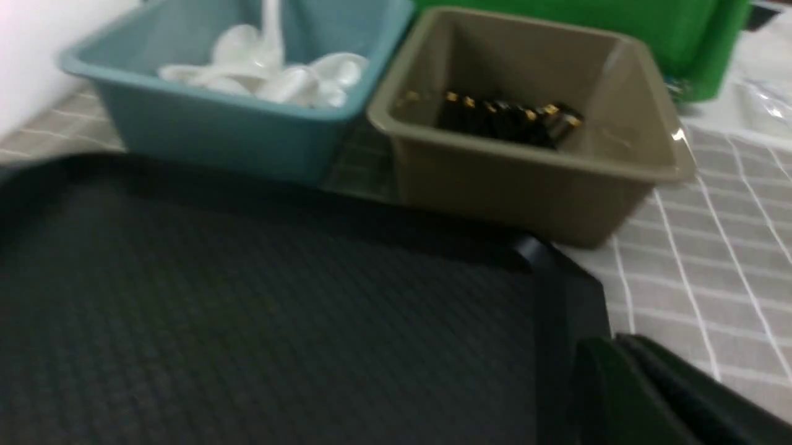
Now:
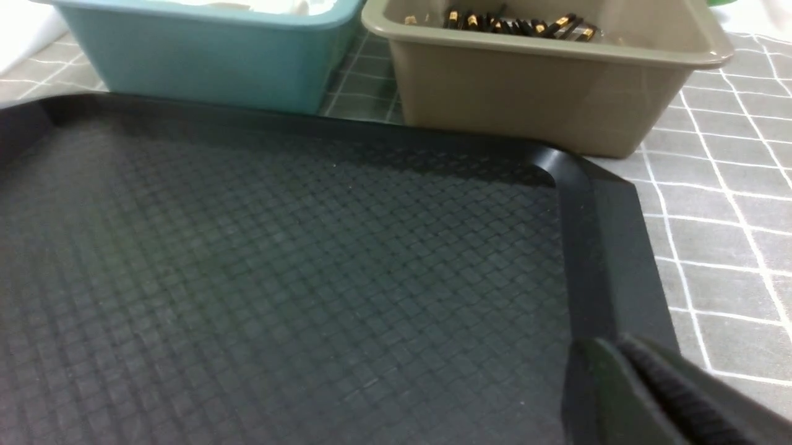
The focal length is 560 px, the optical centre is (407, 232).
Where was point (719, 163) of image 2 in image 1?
[683, 259]
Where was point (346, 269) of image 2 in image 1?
[333, 343]
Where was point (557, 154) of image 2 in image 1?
[535, 244]
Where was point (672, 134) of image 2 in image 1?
[643, 227]
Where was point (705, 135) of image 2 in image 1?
[673, 230]
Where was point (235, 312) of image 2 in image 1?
[227, 380]
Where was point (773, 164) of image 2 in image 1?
[732, 263]
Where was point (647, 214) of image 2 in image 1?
[611, 306]
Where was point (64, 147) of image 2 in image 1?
[77, 204]
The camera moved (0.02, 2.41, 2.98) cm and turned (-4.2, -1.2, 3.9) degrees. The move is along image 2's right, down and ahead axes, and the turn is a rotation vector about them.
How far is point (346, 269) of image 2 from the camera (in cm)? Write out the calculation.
Same point in image 1: (333, 343)
Lens distortion: small
Corrected for the turn = (333, 343) rotated by (4.2, 1.2, -3.9) degrees = (352, 305)
Disparity in y = 305 - 269 = 36 px
Pixels from centre = 305 - 232 = 73 px
Depth = (focal length * move down - pixels from centre * move ahead) / disparity = (560 * 2.41 - 73 * 2.98) / 36 = (1349.6 - 217.54) / 36 = 1132.06 / 36 = 31.4 cm
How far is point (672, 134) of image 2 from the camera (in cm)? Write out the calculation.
Same point in image 1: (643, 227)
Lens distortion: small
Corrected for the turn = (643, 227) rotated by (4.2, 1.2, -3.9) degrees = (656, 169)
Disparity in y = 169 - 134 = 35 px
Pixels from centre = 169 - 232 = -63 px
Depth = (focal length * move down - pixels from centre * move ahead) / disparity = (560 * 2.41 - (-63) * 2.98) / 35 = (1349.6 - (-187.74)) / 35 = 1537.34 / 35 = 43.9 cm
